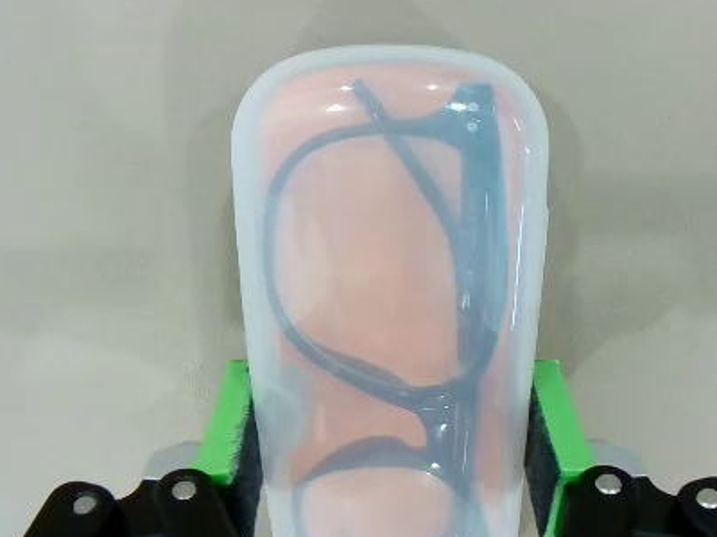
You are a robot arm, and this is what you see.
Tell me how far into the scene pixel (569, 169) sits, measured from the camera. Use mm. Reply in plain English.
The distance between the lens and pixel (569, 169) is 144 mm.
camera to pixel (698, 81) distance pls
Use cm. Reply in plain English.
Pixel (698, 81) appears at a camera distance of 13.5 cm.
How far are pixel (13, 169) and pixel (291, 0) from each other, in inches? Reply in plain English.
Pixel (13, 169) and pixel (291, 0) are 3.3 in apart.
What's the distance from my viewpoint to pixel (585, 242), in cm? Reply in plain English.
The depth of pixel (585, 242) is 15.0 cm.
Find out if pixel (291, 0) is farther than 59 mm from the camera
yes
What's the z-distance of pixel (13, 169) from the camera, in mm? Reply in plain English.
Pixel (13, 169) is at a depth of 150 mm.
